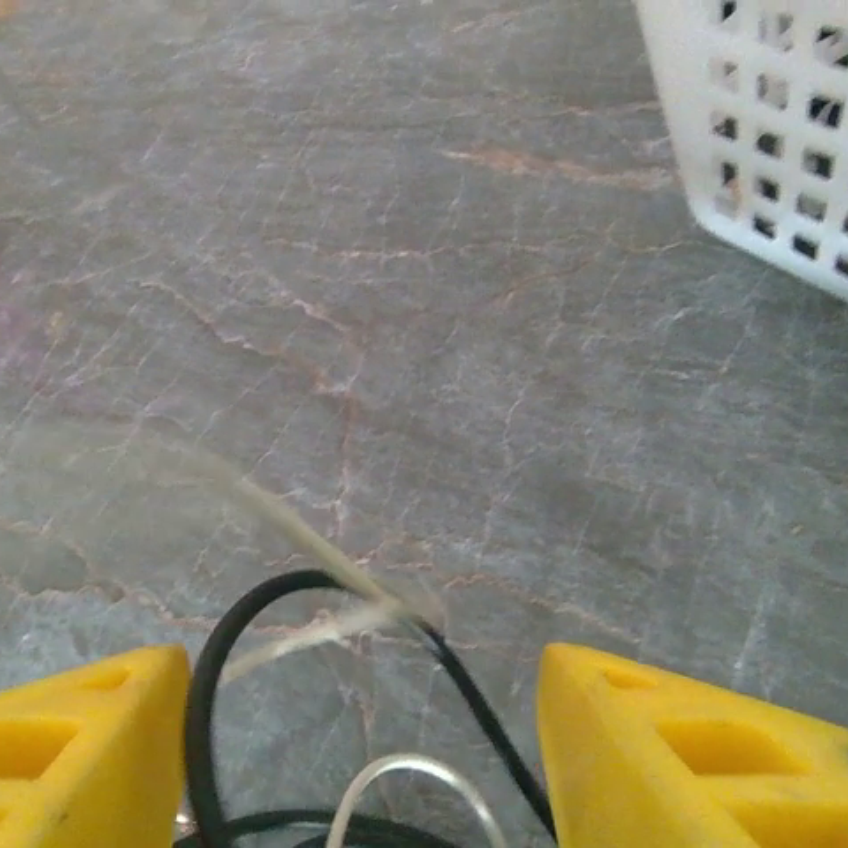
Are the gripper fingertips closer than 2 inches to the white basket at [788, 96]? Write 1 for yes and 0 for no.
0

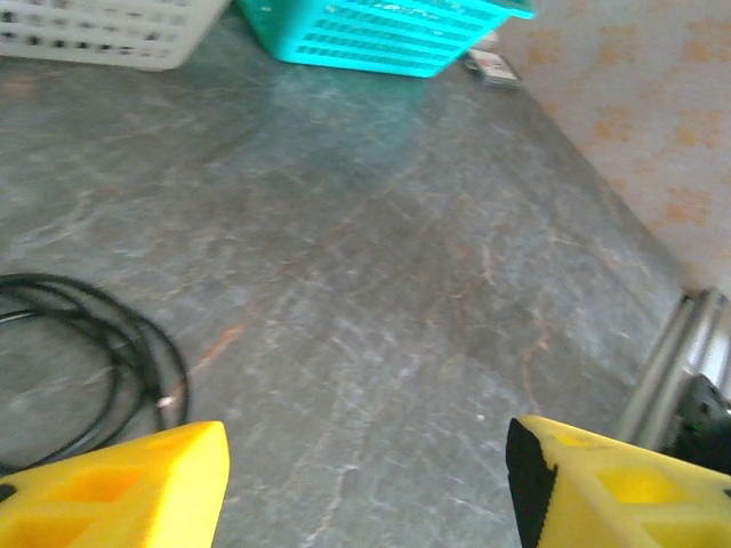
Are the gripper fingertips closer than 6 inches to the teal basket at [400, 37]? Write 1 for yes and 0 for no.
0

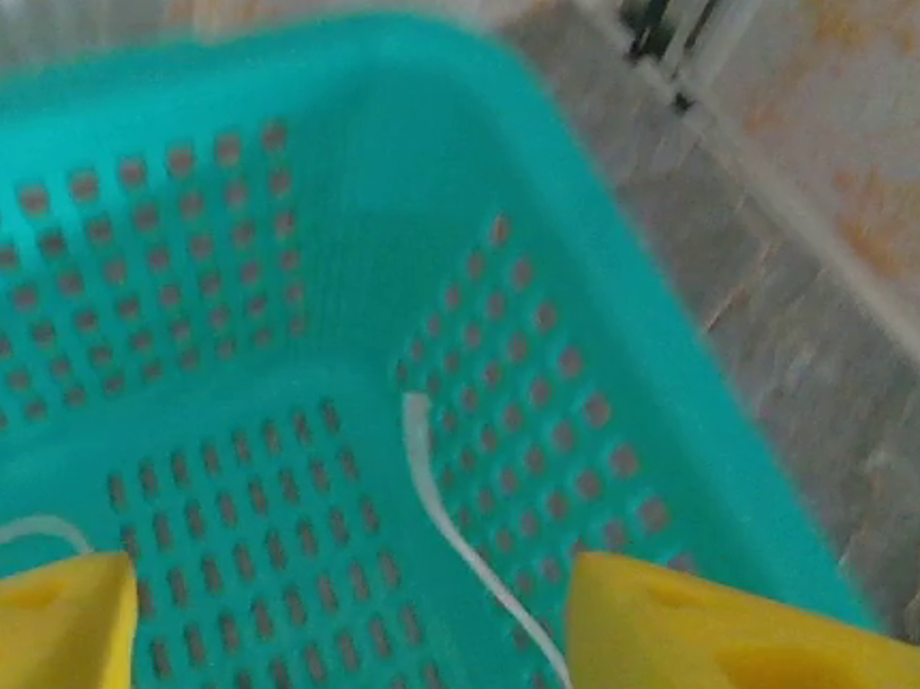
Are the gripper fingertips closer than 7.3 inches to the teal basket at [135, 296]? Write 1 for yes and 0 for no.
1

